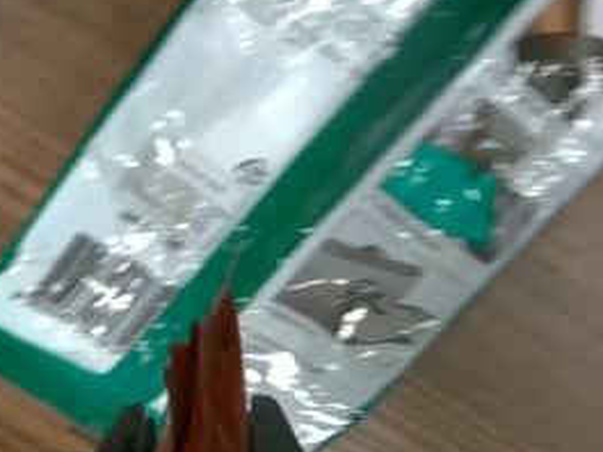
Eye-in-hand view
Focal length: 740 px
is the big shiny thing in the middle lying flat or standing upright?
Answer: lying flat
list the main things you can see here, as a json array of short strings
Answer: ["green and white plastic packet", "brown wood-look surface", "red and black gripper tip"]
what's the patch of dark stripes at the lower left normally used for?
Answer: it's scanned to identify the product, like at a checkout.
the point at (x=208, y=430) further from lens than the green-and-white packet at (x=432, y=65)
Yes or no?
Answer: no
